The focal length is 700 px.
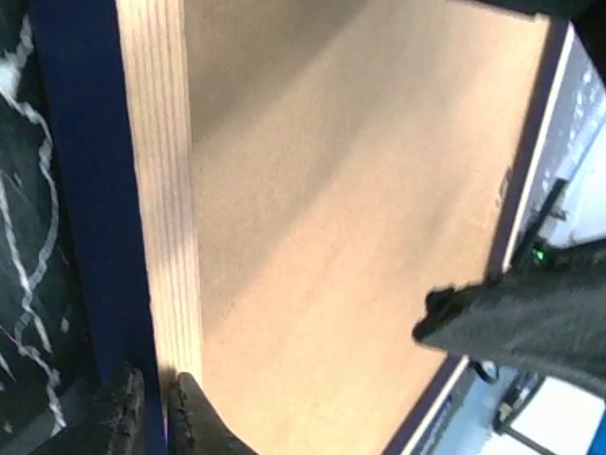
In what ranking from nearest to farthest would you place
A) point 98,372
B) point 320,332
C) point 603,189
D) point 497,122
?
point 98,372
point 320,332
point 497,122
point 603,189

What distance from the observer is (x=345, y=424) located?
1.053 feet

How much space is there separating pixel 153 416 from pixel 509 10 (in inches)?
4.83

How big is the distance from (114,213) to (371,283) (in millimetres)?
173

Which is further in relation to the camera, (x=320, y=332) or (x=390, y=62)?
(x=320, y=332)

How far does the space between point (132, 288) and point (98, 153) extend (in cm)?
2.7

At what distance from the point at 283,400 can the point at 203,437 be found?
14.5cm

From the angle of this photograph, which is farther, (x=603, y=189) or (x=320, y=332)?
(x=603, y=189)

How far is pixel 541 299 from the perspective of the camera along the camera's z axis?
97 mm

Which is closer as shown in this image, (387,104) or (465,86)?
(387,104)

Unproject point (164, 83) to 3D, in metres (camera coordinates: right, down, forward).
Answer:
(-0.022, -0.023, 0.113)

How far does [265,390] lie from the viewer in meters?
0.22

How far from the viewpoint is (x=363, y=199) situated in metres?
0.24

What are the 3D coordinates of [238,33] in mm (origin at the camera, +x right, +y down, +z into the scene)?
(-14, -39, 145)

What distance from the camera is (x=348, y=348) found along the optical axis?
0.28 meters

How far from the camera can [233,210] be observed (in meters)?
0.17

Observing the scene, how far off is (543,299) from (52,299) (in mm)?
85

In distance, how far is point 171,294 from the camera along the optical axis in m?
0.13

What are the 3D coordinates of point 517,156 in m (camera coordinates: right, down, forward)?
(0.119, -0.039, 0.438)

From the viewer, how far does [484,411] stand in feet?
2.81

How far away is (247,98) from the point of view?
157 millimetres

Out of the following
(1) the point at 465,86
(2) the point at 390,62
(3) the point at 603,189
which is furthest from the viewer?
(3) the point at 603,189

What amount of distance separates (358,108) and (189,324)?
9.5cm
